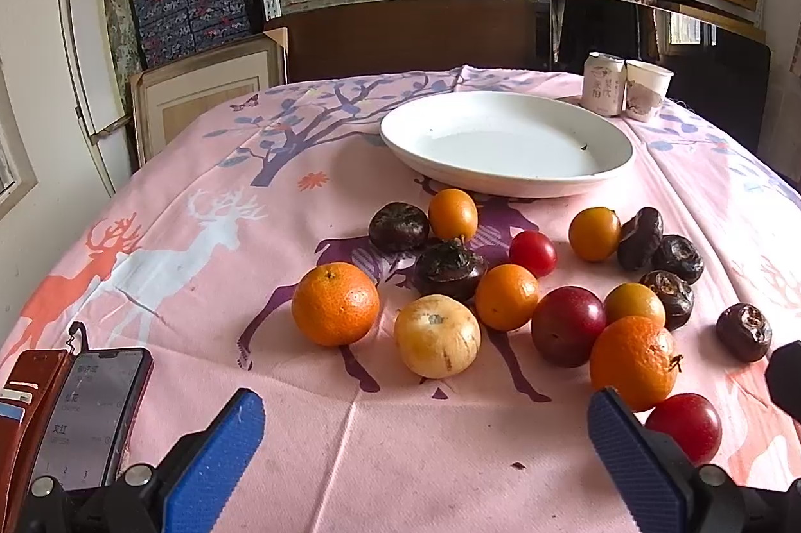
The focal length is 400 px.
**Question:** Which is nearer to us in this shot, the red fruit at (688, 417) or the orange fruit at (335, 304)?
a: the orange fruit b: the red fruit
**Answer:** b

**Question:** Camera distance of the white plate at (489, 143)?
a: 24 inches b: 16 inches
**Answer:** b

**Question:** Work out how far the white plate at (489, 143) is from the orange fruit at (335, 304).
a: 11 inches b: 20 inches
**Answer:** a

